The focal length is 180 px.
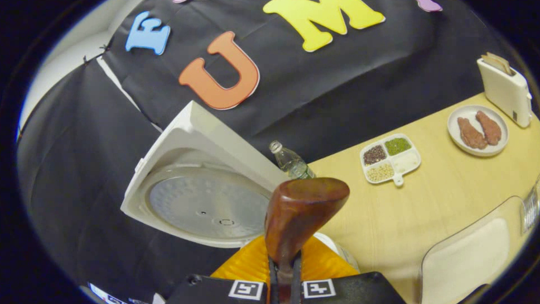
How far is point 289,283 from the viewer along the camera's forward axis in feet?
0.23

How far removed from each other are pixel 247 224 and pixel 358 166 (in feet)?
1.29

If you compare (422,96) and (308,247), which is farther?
(422,96)

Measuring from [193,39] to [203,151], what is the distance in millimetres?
665

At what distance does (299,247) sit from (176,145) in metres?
0.12

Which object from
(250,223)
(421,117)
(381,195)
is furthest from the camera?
(421,117)

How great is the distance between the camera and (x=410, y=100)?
18.73 inches

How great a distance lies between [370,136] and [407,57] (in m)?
0.39

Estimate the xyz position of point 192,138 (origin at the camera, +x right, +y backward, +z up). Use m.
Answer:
(-0.056, -0.121, 0.012)

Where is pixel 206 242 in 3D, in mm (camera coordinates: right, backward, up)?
(-115, -265, -178)

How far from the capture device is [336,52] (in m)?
0.48

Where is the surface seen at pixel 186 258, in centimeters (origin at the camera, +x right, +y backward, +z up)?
(-49.3, -77.5, -68.0)

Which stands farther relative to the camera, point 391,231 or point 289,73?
point 289,73

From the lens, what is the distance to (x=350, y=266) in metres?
0.08

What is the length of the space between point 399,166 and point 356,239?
23.2 centimetres

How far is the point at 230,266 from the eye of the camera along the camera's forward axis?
0.08 m

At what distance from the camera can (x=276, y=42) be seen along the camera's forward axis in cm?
50.5

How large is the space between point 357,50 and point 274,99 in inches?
14.17

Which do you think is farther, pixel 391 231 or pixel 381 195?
pixel 381 195

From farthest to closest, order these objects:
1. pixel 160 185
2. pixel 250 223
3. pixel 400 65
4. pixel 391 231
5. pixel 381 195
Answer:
pixel 400 65, pixel 381 195, pixel 391 231, pixel 250 223, pixel 160 185

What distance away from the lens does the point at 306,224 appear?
0.235 ft

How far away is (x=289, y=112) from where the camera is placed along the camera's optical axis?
0.64 m

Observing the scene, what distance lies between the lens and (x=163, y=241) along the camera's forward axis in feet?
2.48
